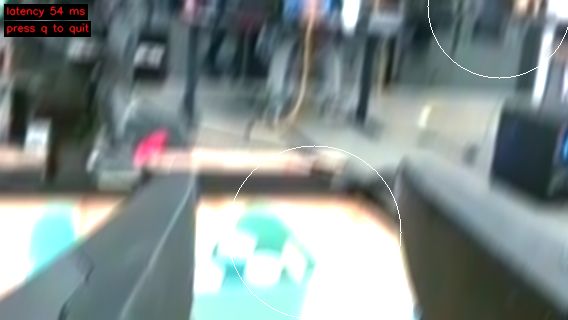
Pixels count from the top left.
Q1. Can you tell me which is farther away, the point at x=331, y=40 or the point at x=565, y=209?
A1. point at x=331, y=40

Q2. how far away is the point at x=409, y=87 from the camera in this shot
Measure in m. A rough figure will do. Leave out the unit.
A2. 5.1

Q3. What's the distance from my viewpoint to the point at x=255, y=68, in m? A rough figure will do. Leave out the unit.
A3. 4.6

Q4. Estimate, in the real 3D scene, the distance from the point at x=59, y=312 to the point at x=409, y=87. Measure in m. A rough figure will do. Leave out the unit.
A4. 5.1

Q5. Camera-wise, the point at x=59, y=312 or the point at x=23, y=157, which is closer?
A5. point at x=59, y=312

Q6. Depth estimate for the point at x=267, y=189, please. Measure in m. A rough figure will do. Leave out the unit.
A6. 0.8

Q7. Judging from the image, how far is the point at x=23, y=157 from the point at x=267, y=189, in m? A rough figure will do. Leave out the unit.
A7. 0.3

